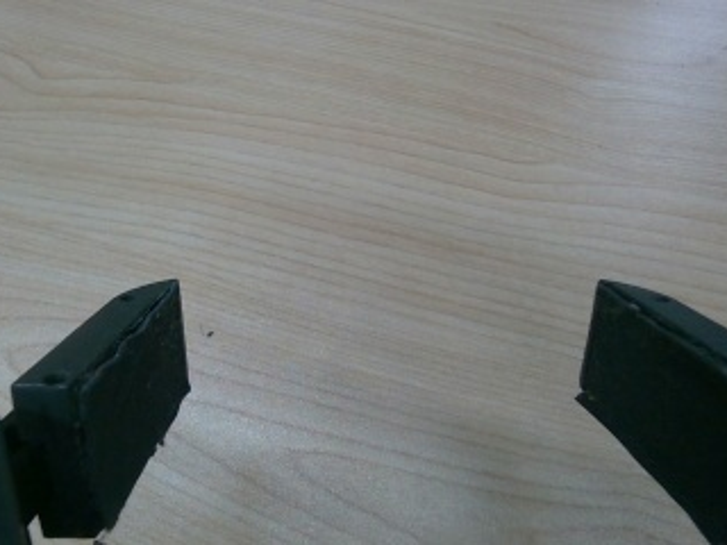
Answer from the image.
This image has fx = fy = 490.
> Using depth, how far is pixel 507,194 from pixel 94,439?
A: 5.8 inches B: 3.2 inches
A
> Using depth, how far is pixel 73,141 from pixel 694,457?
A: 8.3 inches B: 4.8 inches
A
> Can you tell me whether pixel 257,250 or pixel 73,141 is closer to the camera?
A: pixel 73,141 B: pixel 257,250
B
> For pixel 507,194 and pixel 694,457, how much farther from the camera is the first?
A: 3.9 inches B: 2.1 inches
A
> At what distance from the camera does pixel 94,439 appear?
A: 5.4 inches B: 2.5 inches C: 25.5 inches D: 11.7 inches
B
